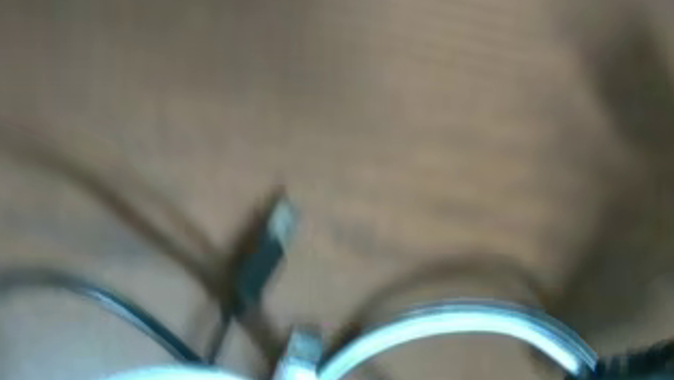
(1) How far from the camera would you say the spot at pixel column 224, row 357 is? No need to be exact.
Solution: 24 cm
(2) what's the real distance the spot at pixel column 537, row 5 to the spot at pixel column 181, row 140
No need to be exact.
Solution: 16 cm
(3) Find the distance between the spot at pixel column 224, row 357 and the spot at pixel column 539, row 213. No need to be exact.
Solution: 14 cm
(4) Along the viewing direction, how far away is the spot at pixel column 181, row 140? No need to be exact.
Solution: 23 cm
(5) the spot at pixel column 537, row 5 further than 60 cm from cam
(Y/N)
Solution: N
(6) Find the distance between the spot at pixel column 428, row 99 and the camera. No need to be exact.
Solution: 27 cm
